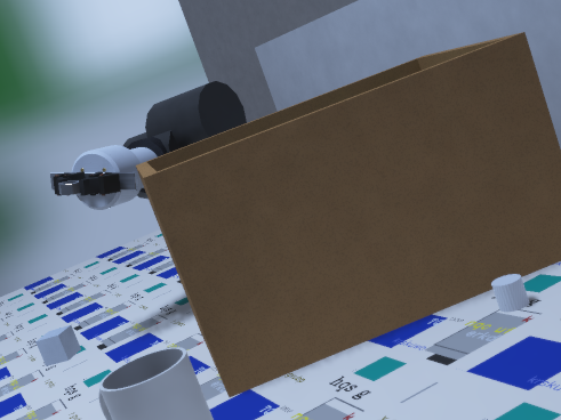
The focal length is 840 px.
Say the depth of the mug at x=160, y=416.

I'd say 641 mm.

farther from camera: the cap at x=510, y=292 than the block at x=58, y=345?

No

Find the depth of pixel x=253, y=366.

I'd say 782 mm.

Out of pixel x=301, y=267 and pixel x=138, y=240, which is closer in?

pixel x=301, y=267

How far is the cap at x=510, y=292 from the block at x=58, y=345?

approx 636 mm

